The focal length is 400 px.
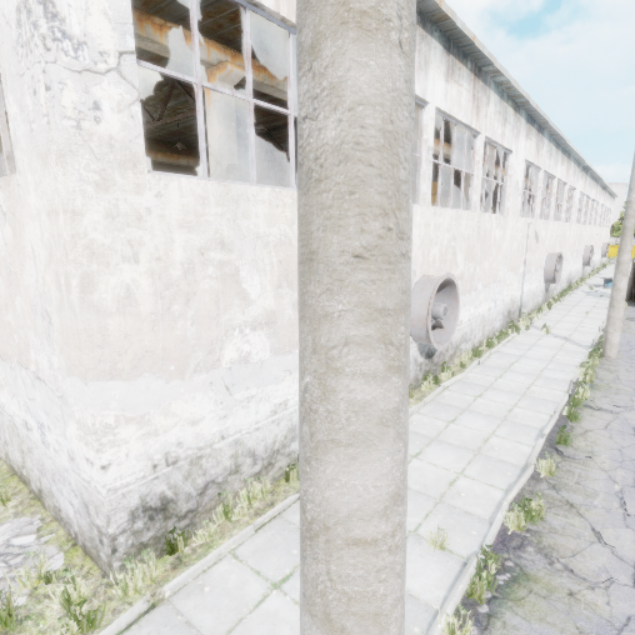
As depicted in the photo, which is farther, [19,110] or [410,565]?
[410,565]

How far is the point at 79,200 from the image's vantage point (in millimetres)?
4635

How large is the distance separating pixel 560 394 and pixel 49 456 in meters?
12.4

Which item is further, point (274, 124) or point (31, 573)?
point (274, 124)

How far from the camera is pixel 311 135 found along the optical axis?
1183 millimetres

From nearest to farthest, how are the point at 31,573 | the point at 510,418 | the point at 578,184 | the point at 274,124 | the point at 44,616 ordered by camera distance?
the point at 44,616
the point at 31,573
the point at 510,418
the point at 274,124
the point at 578,184

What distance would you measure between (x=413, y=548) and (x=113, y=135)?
6809 mm

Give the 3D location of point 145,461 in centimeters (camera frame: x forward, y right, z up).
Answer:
(563, -233, -197)

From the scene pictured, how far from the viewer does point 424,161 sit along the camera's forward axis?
10770 mm

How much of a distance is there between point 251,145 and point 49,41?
279cm

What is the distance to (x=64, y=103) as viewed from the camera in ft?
14.5

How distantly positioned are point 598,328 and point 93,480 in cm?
2191

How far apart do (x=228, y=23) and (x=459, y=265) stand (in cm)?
970

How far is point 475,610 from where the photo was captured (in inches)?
193

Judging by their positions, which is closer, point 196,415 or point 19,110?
point 19,110

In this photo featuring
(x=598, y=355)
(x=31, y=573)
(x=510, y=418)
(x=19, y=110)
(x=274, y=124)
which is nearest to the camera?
(x=19, y=110)

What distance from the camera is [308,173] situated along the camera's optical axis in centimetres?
122

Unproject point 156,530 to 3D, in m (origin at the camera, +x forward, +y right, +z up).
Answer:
(5.89, -2.29, -3.06)

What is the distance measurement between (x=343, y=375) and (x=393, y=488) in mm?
461

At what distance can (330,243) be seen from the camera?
120cm

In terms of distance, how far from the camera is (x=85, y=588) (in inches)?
209

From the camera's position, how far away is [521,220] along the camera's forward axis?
1881cm

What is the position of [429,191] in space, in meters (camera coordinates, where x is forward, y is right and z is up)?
(11.03, 3.16, 3.52)
